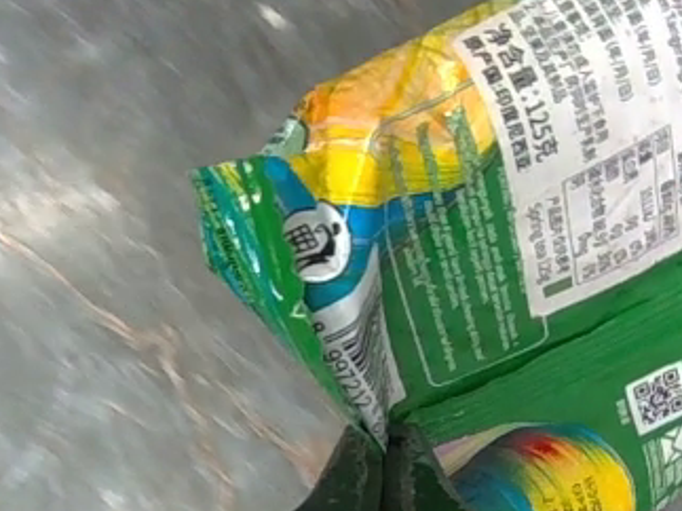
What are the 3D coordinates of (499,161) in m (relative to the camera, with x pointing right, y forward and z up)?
(0.021, 0.122, 0.012)

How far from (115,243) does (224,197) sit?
4.36 inches

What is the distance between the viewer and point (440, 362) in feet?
0.45

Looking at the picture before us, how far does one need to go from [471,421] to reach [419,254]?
0.04 meters

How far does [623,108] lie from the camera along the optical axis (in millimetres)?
126

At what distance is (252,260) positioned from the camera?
0.11 metres

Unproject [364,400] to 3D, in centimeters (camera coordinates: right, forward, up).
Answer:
(0.3, 12.3, -2.0)

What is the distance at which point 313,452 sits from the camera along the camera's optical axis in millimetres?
215

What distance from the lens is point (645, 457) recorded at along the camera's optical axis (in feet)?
0.54

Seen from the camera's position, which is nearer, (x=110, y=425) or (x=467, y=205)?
(x=467, y=205)

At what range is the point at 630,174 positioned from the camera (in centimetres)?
13.1

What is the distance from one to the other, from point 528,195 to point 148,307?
11.7cm

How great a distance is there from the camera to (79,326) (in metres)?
0.22

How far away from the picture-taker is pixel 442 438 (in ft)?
0.49

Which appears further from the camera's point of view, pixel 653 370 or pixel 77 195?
pixel 77 195

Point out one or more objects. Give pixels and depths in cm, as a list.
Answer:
- green-yellow candy bag (604, 233): 13.6 cm

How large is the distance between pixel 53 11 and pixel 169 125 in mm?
37

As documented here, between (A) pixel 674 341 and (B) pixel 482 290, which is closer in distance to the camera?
(B) pixel 482 290
